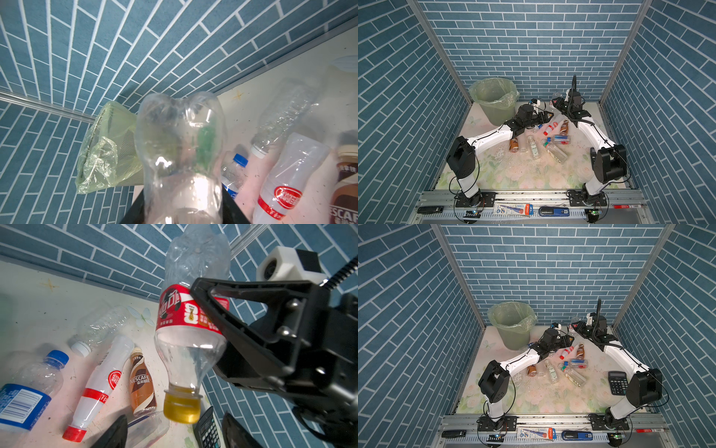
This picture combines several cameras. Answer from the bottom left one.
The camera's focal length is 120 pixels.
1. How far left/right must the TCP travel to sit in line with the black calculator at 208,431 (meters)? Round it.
right: 0.12 metres
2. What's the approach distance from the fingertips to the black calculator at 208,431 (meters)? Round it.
around 0.21 metres
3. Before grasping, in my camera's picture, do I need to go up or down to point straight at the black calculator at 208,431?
down
